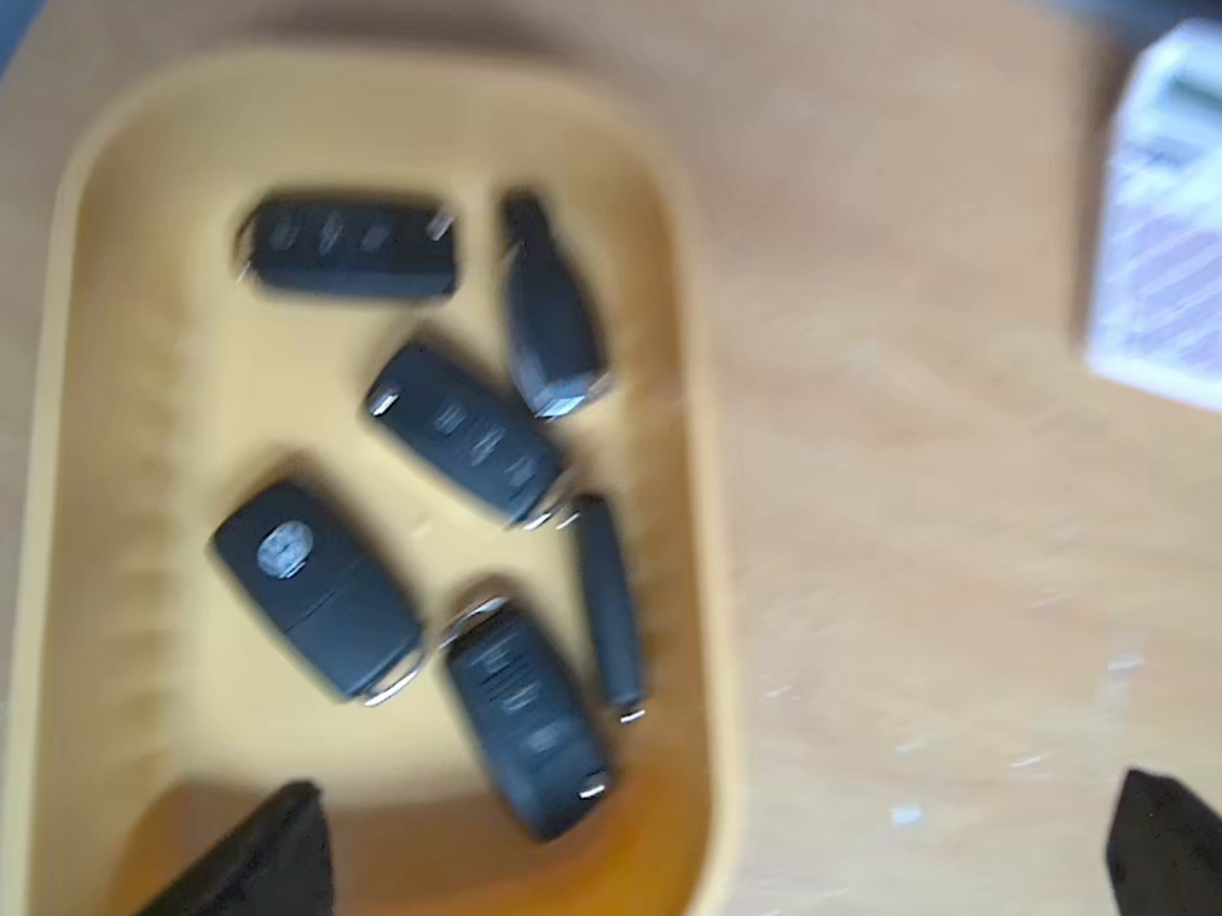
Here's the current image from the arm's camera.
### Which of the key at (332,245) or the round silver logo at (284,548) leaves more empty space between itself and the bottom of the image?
the key

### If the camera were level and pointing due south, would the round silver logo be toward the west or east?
east

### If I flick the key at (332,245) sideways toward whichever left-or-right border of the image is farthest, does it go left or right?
right

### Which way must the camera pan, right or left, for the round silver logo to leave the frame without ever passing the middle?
right

